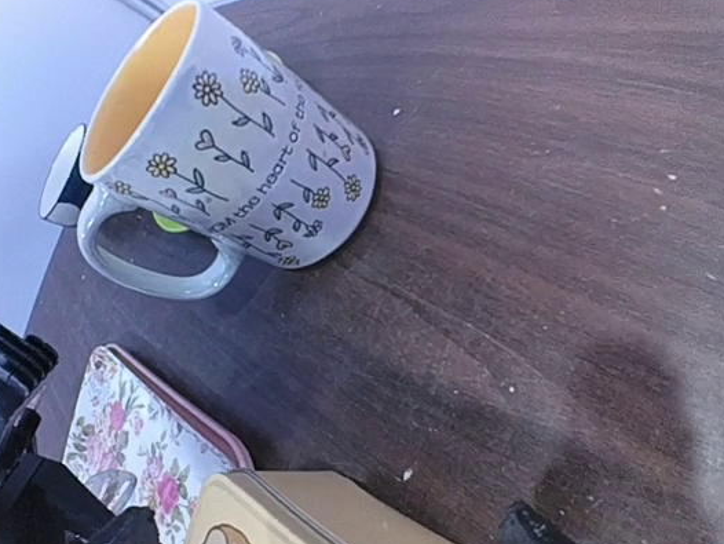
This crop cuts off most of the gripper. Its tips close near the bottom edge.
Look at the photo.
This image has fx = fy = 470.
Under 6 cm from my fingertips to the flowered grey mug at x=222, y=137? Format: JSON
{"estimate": false}
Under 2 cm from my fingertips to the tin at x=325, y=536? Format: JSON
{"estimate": false}
